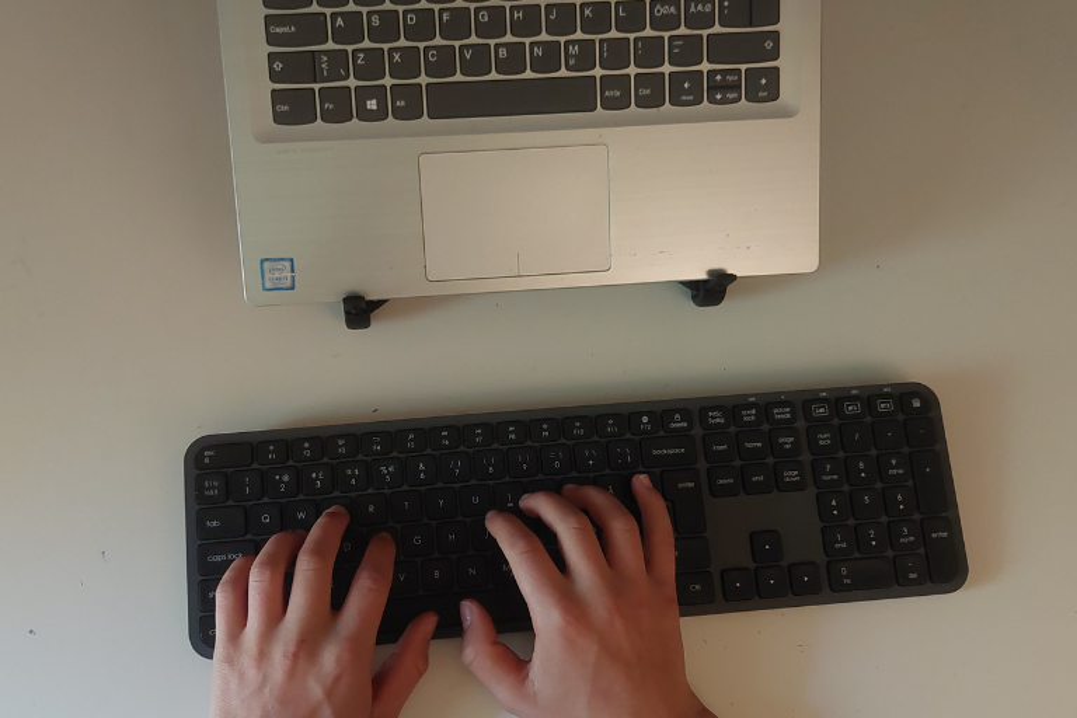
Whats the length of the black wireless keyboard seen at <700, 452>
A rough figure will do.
About 43 cm
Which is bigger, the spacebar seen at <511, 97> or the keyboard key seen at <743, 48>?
The spacebar
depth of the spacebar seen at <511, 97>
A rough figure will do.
About 46 cm
